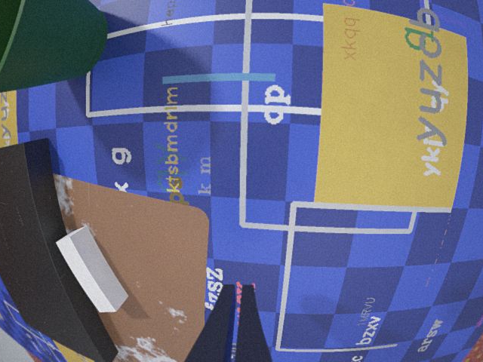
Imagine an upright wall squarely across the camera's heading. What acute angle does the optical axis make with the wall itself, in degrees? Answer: 18 degrees
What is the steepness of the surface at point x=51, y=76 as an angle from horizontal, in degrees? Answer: 81 degrees
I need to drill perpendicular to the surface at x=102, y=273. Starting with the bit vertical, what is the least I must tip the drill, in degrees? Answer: 90 degrees
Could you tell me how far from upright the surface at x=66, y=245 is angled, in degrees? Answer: 90 degrees
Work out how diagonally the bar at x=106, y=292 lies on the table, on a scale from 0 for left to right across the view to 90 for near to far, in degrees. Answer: 68 degrees
